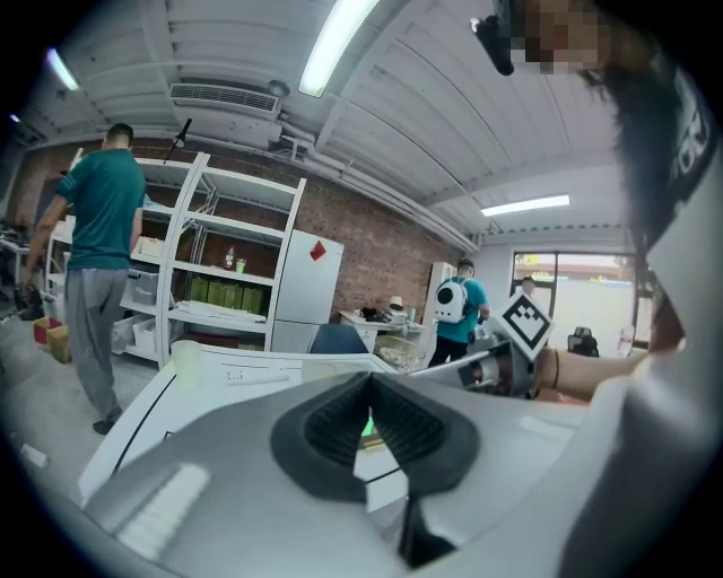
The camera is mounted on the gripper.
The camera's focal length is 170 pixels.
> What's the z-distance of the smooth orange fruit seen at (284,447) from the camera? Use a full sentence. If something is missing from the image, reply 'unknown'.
unknown
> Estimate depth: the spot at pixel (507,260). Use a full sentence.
Along the camera's viewing axis, the spot at pixel (507,260) is 3.07m out.
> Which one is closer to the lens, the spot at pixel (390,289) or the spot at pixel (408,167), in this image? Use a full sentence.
Of the spot at pixel (390,289) and the spot at pixel (408,167), nearest the camera position is the spot at pixel (408,167).
